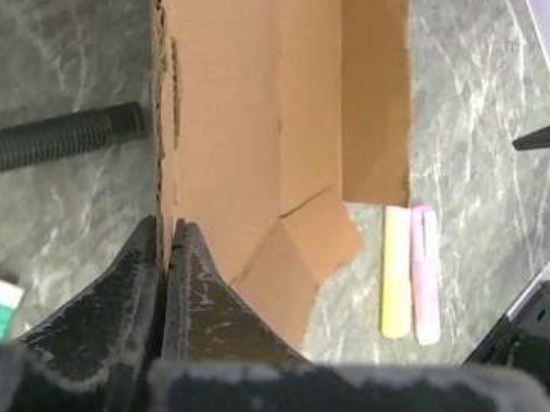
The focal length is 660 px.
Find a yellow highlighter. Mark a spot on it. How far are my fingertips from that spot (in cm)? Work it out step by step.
Where the fingertips would meet: at (173, 233), depth ~ 14.9 cm
Yellow highlighter: at (399, 296), depth ~ 54.7 cm
Forward = object depth - fingertip depth = 54.7 - 14.9 = 39.8 cm
Right of the fingertips ~ 17.1 cm
Down from the fingertips ~ 9.9 cm
Total distance = sqrt(forward**2 + right**2 + down**2) = sqrt(39.8**2 + 17.1**2 + 9.9**2) = 44.4 cm
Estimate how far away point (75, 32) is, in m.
0.412
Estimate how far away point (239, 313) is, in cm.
9.3
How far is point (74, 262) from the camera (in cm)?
40.6
